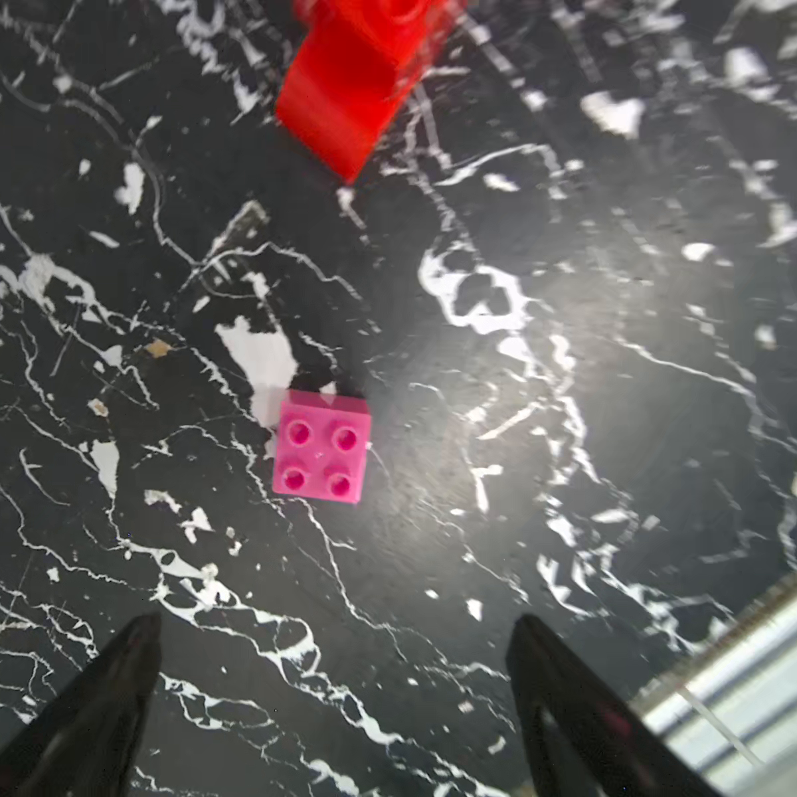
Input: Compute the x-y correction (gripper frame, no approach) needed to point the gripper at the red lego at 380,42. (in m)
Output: 0.01 m right, then 0.11 m up
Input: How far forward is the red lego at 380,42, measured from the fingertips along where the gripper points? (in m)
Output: roughly 0.05 m
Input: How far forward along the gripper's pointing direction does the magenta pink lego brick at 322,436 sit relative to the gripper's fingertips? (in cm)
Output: roughly 7 cm
